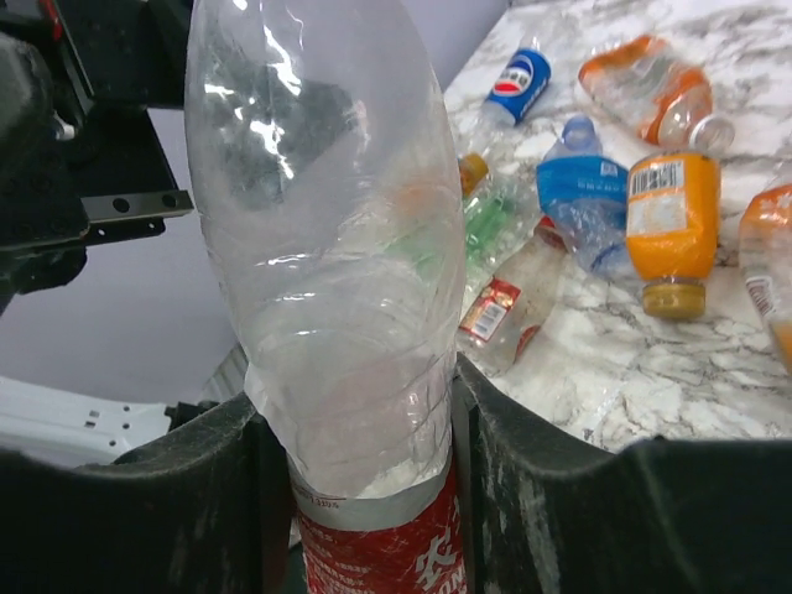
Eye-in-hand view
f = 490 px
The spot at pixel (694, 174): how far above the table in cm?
around 6.9 centimetres
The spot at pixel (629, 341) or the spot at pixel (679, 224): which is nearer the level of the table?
the spot at pixel (629, 341)
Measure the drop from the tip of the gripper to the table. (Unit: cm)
around 26.4 centimetres
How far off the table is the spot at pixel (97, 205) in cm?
around 33.8 centimetres
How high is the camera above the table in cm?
around 36.1 centimetres
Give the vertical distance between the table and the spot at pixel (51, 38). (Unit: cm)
around 38.0 centimetres
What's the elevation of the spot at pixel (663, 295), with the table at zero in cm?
around 3.9 centimetres
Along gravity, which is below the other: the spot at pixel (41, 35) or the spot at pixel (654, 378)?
the spot at pixel (654, 378)
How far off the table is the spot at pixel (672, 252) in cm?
around 5.3 centimetres
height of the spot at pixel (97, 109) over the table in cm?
around 35.5 centimetres
